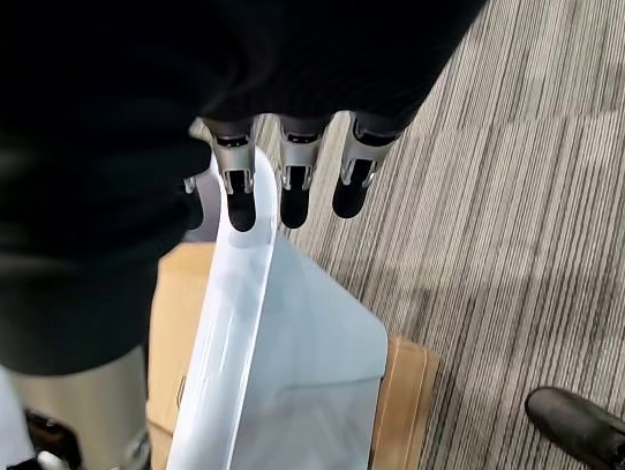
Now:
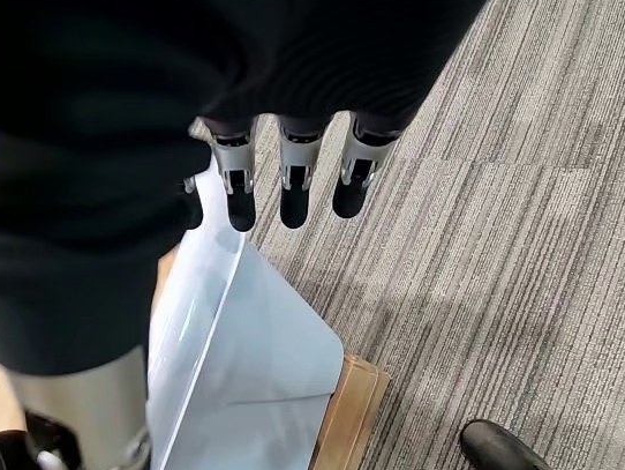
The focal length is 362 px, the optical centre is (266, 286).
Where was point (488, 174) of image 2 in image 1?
[509, 136]
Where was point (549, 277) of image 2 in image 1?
[594, 228]
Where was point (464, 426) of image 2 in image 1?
[527, 396]
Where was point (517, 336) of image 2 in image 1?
[570, 294]
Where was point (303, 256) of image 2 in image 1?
[330, 251]
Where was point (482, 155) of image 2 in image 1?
[499, 118]
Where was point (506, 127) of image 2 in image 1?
[520, 86]
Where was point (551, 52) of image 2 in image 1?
[553, 3]
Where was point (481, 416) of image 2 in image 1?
[545, 382]
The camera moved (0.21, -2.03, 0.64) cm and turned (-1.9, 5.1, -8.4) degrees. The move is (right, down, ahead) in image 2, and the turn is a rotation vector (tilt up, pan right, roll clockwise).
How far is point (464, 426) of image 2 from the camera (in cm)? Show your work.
Same point in image 1: (527, 396)
Lens distortion: small
Corrected for the turn = (527, 396) rotated by (1.9, -5.1, 8.4) degrees = (462, 410)
Disparity in y = 410 - 426 = -16 px
Pixels from centre = 410 - 286 = 124 px
Depth = (focal length * move down - pixels from centre * move ahead) / disparity = (362 * (-2.03) - 124 * 0.64) / (-16) = (-734.86 - 79.36) / (-16) = -814.22 / (-16) = 50.9 cm
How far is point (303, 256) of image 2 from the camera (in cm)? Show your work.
Same point in image 1: (330, 251)
Lens distortion: small
Corrected for the turn = (330, 251) rotated by (1.9, -5.1, 8.4) degrees = (303, 247)
Disparity in y = 247 - 256 = -9 px, too small to triangulate
Depth: about 73.5 cm
